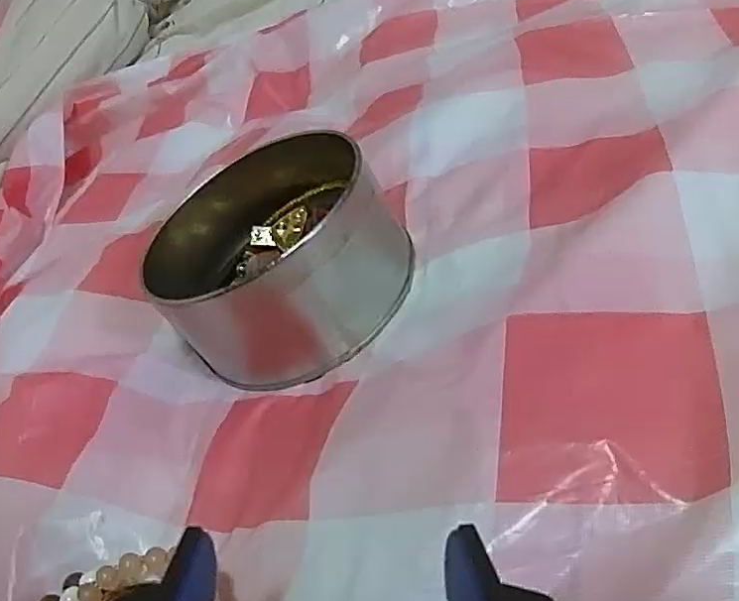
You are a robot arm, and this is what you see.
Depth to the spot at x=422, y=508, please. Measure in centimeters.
About 14.3 centimeters from the camera.
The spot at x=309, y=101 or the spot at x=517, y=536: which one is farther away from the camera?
Looks like the spot at x=309, y=101.
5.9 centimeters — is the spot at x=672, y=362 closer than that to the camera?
No.
